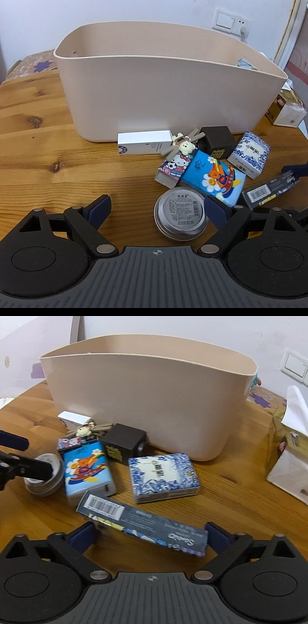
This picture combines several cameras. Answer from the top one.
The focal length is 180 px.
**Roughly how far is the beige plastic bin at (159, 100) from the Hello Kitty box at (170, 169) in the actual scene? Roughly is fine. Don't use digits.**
seven centimetres

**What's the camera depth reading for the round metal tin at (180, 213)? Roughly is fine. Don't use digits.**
fifteen centimetres

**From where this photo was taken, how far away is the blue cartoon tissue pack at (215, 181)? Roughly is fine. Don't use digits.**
eighteen centimetres

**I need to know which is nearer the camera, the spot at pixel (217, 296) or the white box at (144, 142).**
the spot at pixel (217, 296)

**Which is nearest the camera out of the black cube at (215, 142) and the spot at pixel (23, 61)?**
the black cube at (215, 142)

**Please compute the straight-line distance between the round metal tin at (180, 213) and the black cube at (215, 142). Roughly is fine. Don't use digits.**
nine centimetres

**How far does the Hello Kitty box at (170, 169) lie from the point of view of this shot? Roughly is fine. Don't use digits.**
eighteen centimetres

